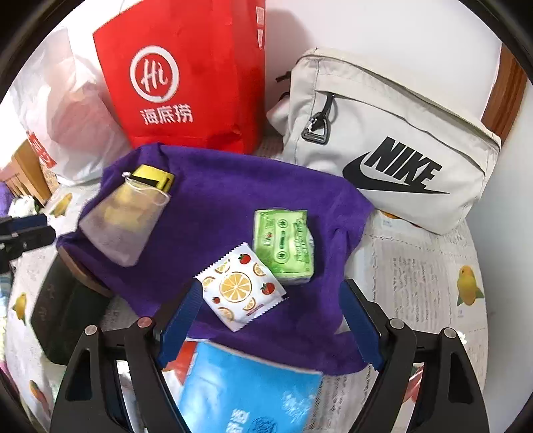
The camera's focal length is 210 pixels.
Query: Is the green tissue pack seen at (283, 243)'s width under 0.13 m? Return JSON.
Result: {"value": true}
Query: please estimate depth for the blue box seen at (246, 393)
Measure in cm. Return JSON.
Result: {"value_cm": 9.6}
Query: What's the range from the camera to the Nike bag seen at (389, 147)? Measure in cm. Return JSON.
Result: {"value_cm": 18.5}
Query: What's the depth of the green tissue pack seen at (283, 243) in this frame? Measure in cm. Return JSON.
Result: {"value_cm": 19.1}
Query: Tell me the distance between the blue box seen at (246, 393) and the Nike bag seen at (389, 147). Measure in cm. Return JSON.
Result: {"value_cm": 25.6}
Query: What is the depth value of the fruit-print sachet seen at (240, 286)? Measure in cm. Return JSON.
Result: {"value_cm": 17.1}
